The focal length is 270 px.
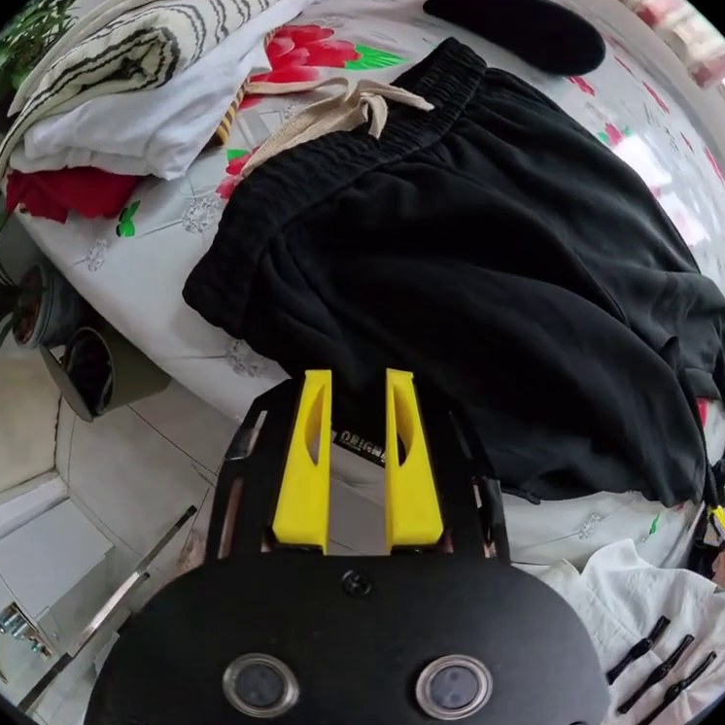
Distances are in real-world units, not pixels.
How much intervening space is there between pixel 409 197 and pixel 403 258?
37 millimetres

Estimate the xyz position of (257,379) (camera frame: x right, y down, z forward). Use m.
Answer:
(-0.071, 0.011, 0.177)

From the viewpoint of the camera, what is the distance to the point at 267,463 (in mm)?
76

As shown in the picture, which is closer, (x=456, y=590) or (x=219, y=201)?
(x=456, y=590)

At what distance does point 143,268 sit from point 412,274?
20.3 centimetres

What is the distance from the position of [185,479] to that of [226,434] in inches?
12.14

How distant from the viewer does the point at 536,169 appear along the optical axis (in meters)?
0.18

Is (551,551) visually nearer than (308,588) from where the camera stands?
No

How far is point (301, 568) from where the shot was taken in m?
0.05

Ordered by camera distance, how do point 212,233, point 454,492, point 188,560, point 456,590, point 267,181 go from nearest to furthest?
point 456,590 → point 454,492 → point 267,181 → point 212,233 → point 188,560

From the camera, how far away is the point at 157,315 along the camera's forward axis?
172 mm

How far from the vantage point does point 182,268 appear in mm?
169

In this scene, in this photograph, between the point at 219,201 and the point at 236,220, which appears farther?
the point at 219,201

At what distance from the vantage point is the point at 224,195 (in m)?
0.17

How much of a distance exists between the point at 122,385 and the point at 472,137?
0.96 metres

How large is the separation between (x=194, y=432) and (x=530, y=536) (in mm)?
1097

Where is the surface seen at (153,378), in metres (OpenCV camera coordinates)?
(-0.725, 0.049, 0.781)

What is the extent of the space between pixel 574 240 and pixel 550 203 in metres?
0.04

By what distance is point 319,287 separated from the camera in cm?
15.8

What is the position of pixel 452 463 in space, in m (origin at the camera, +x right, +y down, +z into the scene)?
(0.028, 0.031, 0.078)

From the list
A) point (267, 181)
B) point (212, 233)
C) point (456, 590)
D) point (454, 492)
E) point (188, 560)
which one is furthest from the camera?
point (188, 560)

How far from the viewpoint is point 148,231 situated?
16.6cm

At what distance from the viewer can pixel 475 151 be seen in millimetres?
176
